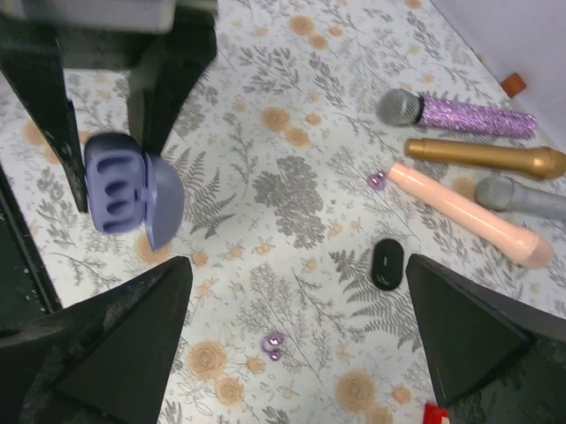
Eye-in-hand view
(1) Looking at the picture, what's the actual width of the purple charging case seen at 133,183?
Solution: It measures about 4.9 cm.
